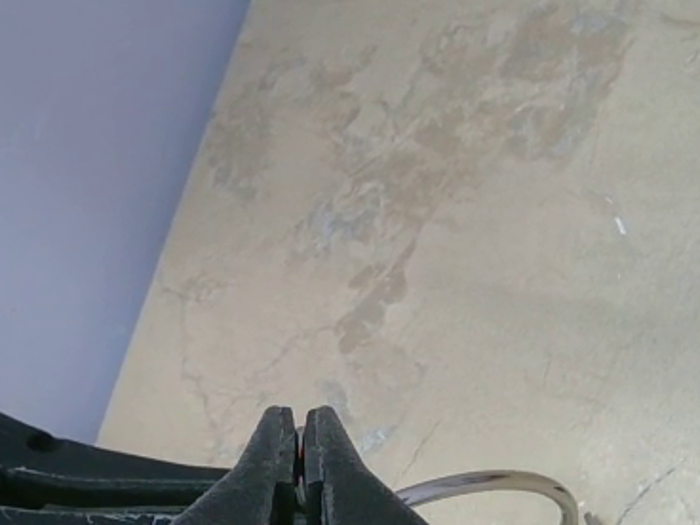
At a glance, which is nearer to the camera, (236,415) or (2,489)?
(2,489)

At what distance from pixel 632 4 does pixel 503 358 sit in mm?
172

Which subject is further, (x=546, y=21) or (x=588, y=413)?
(x=546, y=21)

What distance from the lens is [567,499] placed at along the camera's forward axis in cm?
29.7

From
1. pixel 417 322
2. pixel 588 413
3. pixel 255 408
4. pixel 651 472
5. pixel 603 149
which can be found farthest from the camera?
pixel 255 408

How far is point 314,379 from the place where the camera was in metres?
0.438

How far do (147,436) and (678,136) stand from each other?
42.6cm

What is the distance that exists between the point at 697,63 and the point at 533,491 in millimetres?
190

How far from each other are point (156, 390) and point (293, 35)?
296 mm

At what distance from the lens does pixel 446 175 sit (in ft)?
1.360

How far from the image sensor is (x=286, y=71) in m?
0.583

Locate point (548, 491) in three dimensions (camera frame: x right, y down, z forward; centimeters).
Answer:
(8.2, 9.5, 30.4)

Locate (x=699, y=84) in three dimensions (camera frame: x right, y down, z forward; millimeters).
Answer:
(142, -72, 321)

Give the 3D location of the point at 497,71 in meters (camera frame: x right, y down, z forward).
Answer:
(0.077, -0.100, 0.413)

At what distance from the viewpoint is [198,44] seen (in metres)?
0.689

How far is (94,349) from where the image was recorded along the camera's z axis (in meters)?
0.655

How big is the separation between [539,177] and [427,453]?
0.142 meters

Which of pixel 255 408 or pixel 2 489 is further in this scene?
pixel 255 408

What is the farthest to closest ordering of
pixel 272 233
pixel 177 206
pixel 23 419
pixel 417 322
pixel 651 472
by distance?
1. pixel 177 206
2. pixel 23 419
3. pixel 272 233
4. pixel 417 322
5. pixel 651 472

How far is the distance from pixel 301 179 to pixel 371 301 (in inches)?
5.14

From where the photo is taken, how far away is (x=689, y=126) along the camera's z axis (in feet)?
1.041

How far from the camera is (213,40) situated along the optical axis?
27.42 inches

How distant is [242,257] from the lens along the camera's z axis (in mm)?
543
